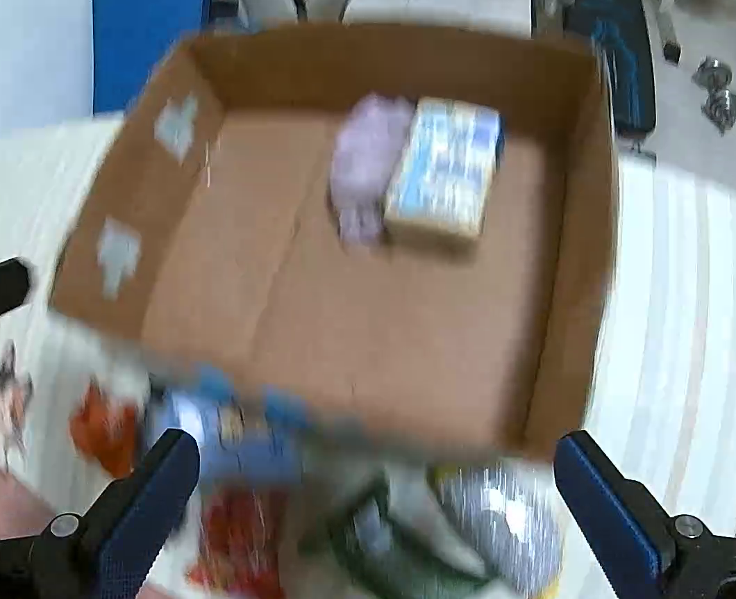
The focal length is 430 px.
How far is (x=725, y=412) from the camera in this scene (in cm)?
22.4

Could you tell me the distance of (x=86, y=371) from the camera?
0.331 meters

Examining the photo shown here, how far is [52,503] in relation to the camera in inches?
12.10

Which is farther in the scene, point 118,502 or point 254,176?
point 254,176

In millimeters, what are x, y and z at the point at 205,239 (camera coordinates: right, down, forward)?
(-130, -48, 327)

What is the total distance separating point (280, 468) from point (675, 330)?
11.34 inches

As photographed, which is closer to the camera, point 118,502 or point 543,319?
point 118,502

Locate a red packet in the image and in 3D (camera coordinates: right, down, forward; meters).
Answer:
[239, 540], at (-0.088, 0.163, 0.250)

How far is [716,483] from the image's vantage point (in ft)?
0.701

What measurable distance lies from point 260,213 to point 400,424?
0.615 ft

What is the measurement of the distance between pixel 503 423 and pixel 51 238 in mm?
483

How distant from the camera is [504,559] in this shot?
0.229 m

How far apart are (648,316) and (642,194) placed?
0.313 ft

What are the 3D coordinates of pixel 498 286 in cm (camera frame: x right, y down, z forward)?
(8.5, -0.8, 27.1)

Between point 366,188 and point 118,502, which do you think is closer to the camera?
point 118,502

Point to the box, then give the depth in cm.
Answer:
(579, 255), 21.5 cm

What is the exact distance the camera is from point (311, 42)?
259mm

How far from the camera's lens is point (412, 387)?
266mm

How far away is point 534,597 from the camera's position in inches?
8.68

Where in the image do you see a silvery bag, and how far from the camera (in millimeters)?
(511, 527), 235 millimeters
